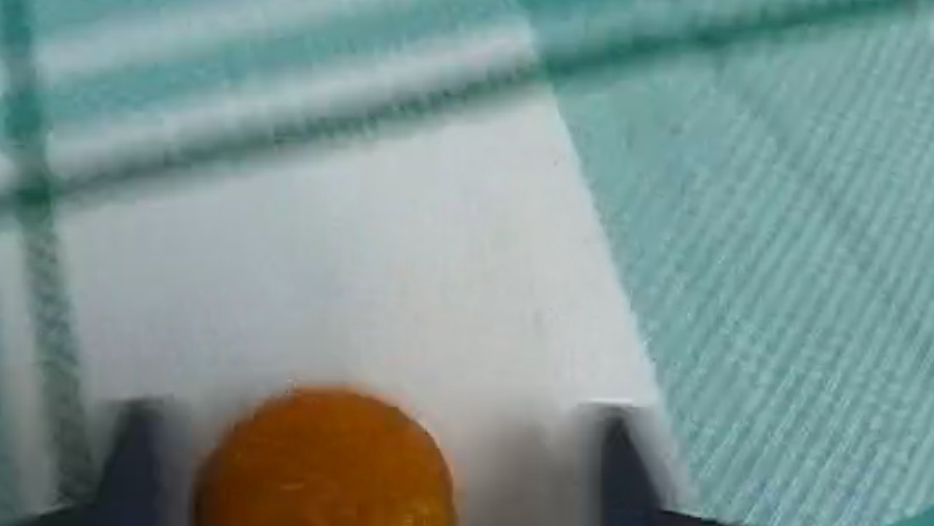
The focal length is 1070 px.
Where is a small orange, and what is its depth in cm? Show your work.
Pixel: (321, 504)
Opposite edges: (195, 519), (455, 519)
Span in pixels = 455 − 195 = 260 px
Physical span ≈ 3.0 cm
Distance = focal length × physical span / span in pixels = 1070 × 3.0 / 260 = 12.3 cm
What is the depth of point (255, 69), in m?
0.163
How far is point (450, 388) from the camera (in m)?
0.141
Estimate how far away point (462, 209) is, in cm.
15.3
